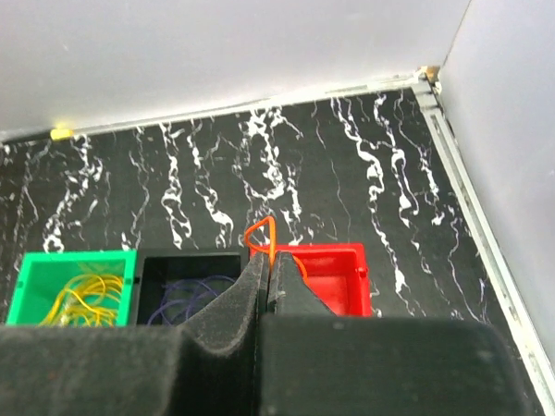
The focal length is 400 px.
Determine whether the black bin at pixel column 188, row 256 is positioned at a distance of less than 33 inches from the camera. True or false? True
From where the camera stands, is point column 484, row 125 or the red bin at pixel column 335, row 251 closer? The red bin at pixel column 335, row 251
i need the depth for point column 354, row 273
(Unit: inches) 16.8 inches
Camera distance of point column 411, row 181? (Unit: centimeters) 54.7 centimeters
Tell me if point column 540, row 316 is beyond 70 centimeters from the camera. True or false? False
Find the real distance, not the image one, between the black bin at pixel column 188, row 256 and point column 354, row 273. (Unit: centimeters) 17.8 centimeters
